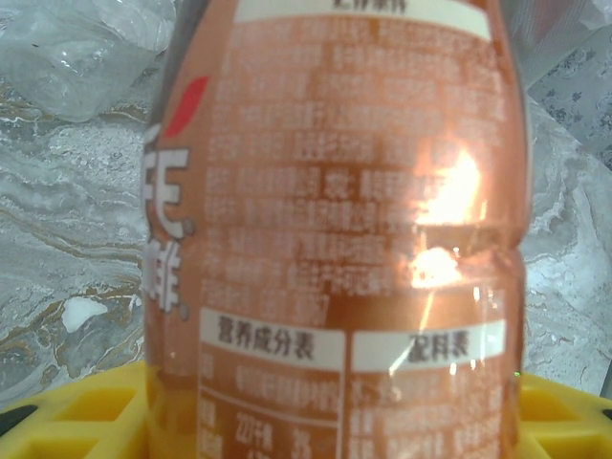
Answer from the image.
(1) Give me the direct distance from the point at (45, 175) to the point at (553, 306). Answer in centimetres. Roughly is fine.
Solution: 41 cm
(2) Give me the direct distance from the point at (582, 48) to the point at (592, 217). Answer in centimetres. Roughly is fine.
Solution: 26 cm
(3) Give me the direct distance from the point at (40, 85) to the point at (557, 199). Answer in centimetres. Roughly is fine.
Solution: 49 cm
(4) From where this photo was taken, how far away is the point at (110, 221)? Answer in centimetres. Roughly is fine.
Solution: 23 cm
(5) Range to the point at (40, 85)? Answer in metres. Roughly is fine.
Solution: 0.24 m
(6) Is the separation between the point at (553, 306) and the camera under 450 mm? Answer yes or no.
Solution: Yes
